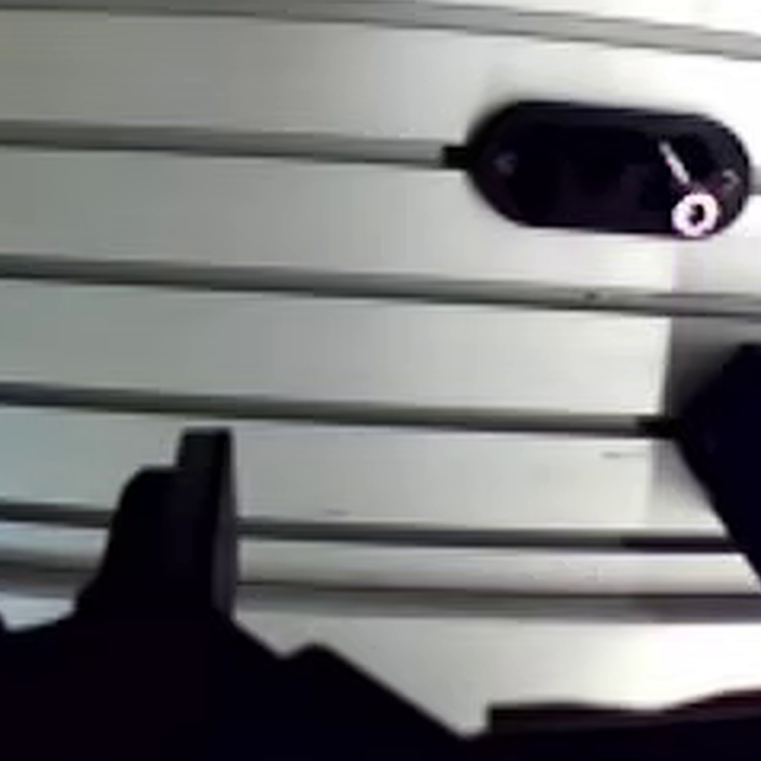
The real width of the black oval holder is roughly 1.7 in.
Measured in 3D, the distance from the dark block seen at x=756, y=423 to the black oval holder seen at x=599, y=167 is 4.4 in.
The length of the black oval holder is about 4.3 in.
